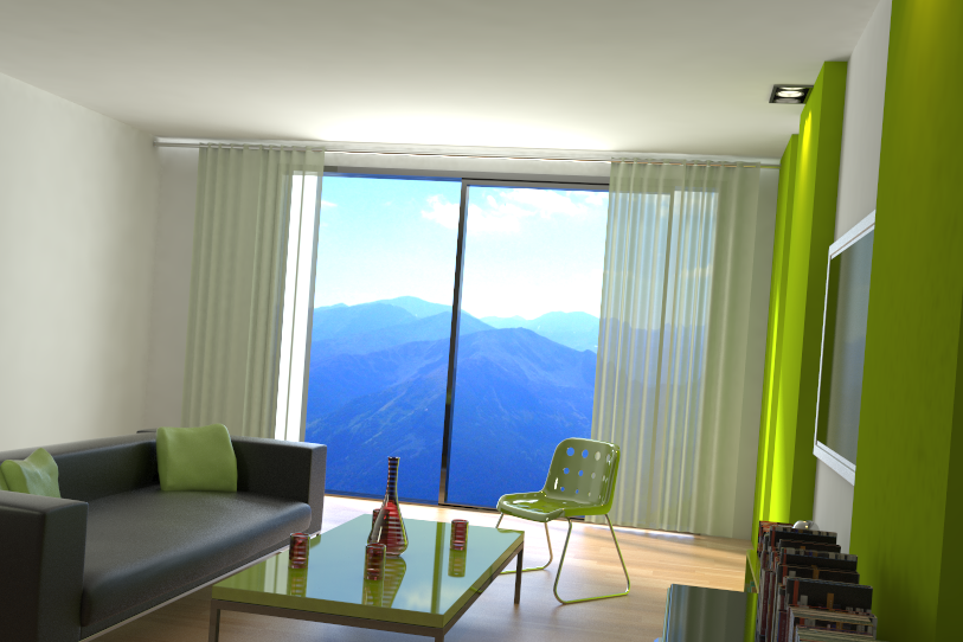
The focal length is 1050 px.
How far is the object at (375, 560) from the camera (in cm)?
384.4
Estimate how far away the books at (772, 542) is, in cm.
453.8
